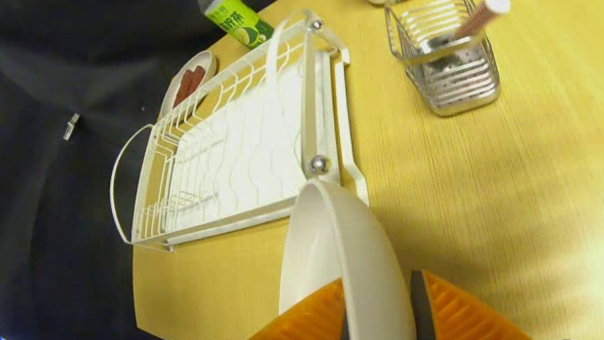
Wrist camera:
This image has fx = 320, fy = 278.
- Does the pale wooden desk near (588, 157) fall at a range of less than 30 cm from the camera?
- Yes.
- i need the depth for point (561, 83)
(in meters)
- Approx. 0.207 m.
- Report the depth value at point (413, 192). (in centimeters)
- Approx. 27.9 cm.
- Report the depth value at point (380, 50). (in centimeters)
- Approx. 37.4 cm.
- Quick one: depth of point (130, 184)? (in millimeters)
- Approx. 953 mm.
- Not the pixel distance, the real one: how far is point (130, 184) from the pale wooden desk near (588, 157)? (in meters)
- Approx. 1.120 m.
